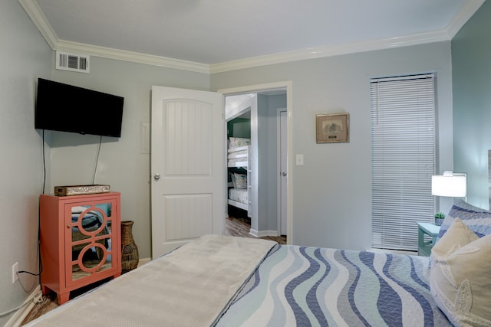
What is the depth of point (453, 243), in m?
1.06
